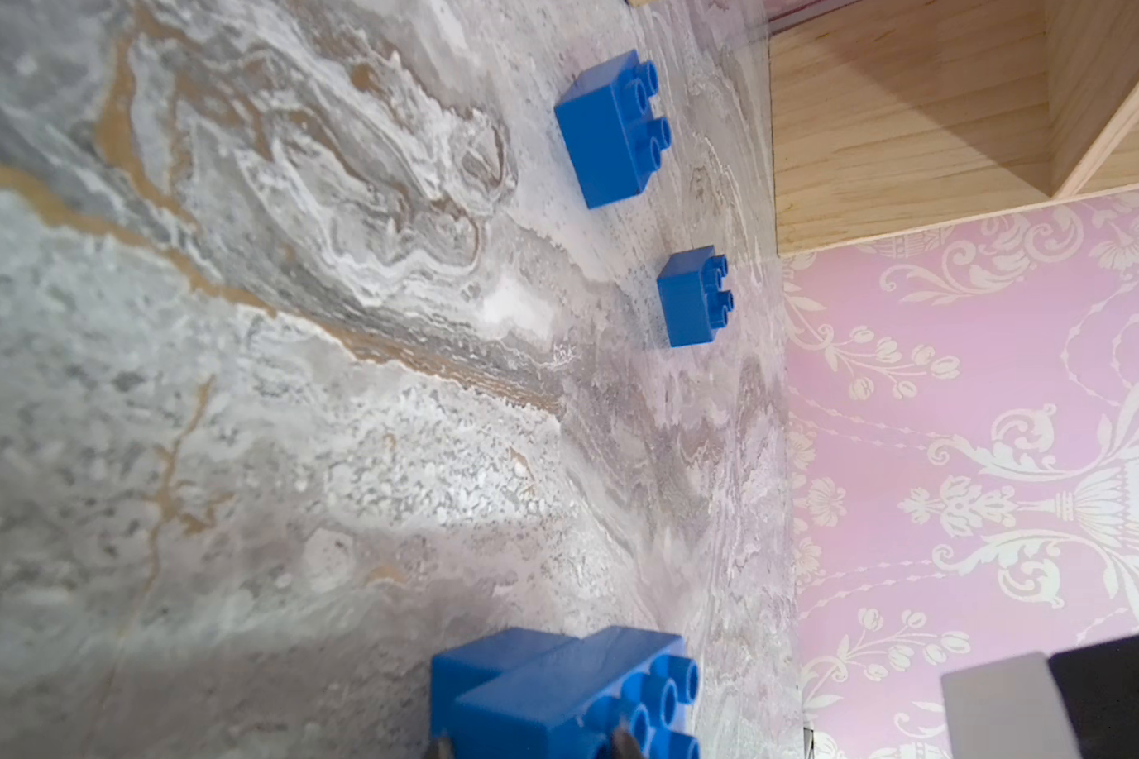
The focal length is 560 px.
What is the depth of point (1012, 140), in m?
0.447
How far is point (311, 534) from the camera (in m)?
0.093
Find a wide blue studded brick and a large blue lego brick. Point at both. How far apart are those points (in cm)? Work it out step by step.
Wide blue studded brick: at (696, 303), depth ≈ 24.4 cm
Large blue lego brick: at (619, 138), depth ≈ 17.0 cm
Difference in the image plane ≈ 5.4 cm
Depth difference = 24.4 − 17.0 = 7.4 cm
Straight-line distance = √(difference in the image plane² + depth difference²) = √(5.4² + 7.4²) = 9.2 cm
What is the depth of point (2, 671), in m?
0.060
